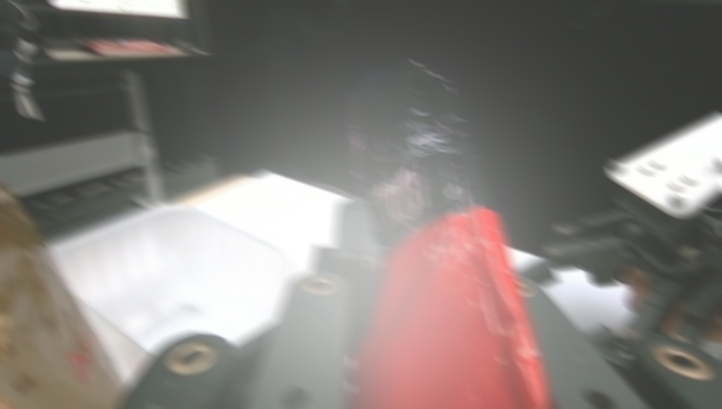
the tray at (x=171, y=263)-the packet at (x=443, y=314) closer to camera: packet
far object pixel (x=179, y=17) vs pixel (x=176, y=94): pixel (x=176, y=94)
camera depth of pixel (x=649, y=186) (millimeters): 220
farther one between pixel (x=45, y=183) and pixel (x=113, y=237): pixel (x=45, y=183)
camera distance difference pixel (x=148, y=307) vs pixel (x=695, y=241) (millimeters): 77
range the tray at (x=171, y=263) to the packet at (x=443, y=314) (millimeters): 293
